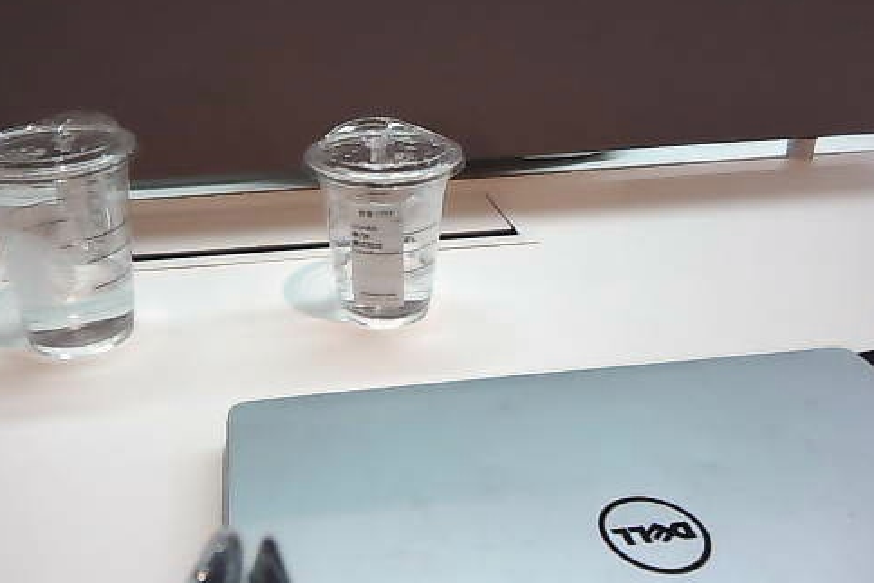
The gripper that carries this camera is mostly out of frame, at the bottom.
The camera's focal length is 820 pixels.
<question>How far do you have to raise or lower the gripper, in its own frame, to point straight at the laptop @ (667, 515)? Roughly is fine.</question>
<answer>Move the gripper 17 centimeters down.</answer>
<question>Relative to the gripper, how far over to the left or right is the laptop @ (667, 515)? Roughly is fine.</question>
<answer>That's 14 centimeters to the right.</answer>
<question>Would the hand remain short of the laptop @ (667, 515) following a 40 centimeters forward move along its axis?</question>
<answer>No</answer>
